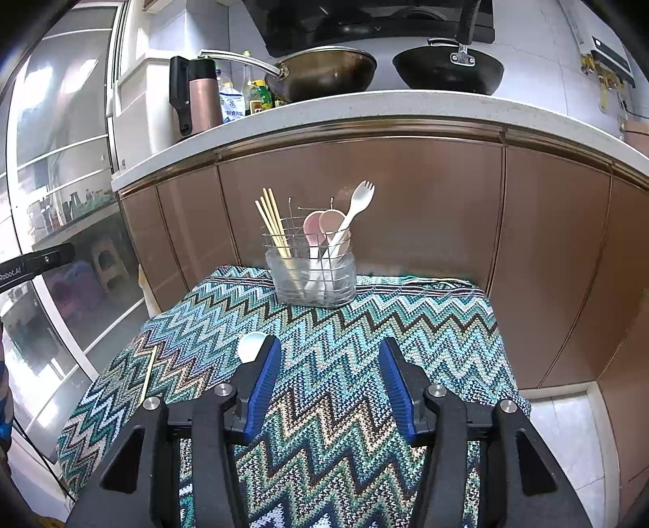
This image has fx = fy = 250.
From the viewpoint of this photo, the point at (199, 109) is 47 cm away.
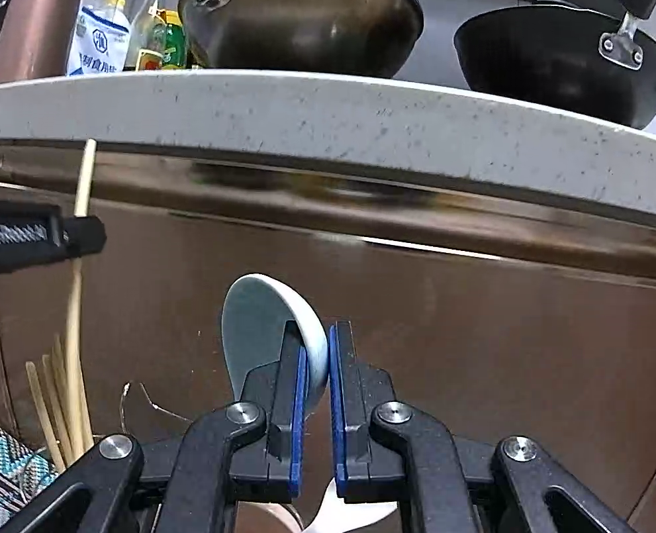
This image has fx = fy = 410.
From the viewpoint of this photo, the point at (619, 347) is 20 cm away.
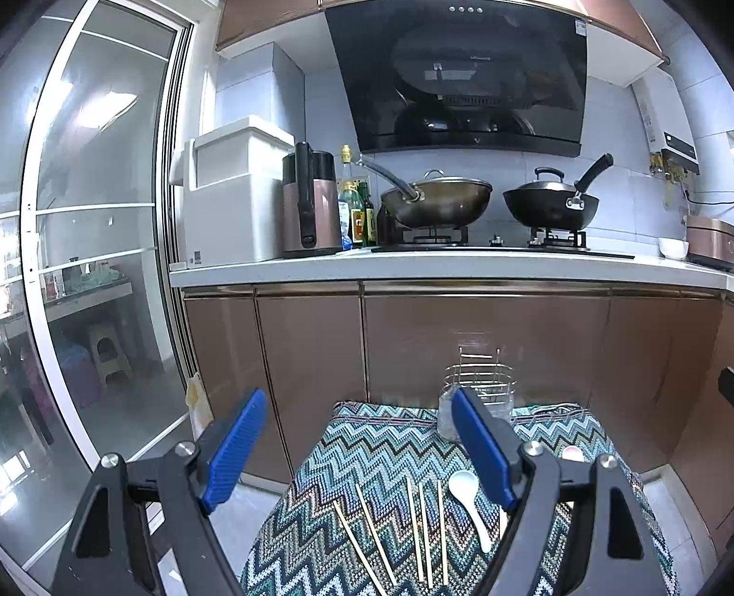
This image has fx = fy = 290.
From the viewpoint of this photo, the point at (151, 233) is 80 cm away.
